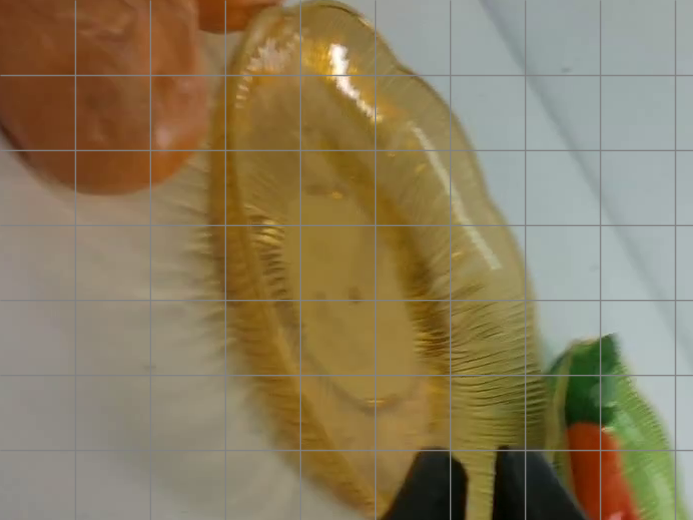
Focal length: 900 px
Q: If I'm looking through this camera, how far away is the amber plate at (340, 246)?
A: 16.2 inches
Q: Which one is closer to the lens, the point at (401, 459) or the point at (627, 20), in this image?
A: the point at (401, 459)
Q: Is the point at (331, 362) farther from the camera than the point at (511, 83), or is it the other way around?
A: the point at (511, 83)
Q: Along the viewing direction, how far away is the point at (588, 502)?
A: 19.8 inches
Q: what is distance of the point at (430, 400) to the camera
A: 17.1 inches
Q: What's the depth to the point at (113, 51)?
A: 9.7 inches
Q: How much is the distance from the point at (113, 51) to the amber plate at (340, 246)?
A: 7.1 inches
